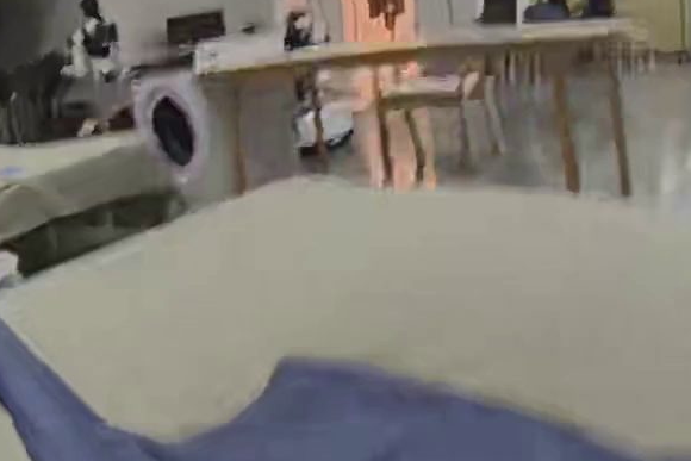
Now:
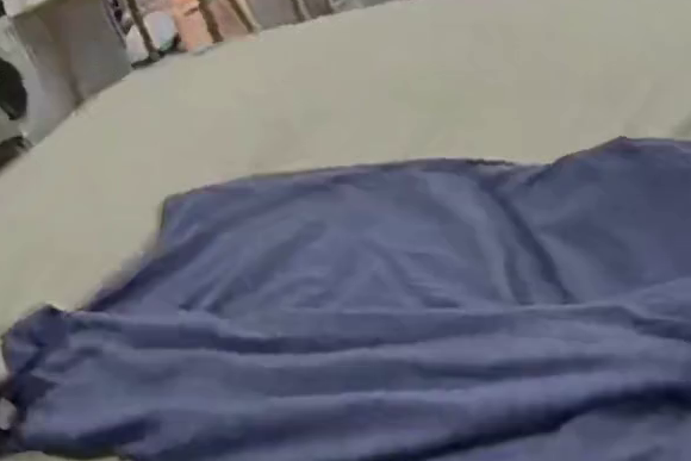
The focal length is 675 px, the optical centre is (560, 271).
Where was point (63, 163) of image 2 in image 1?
[204, 255]
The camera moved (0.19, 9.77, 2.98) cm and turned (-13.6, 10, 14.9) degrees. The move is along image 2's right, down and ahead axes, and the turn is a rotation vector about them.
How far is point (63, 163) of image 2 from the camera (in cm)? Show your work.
In image 1: (204, 255)
Lens distortion: too large to triangulate
Depth: about 94.5 cm
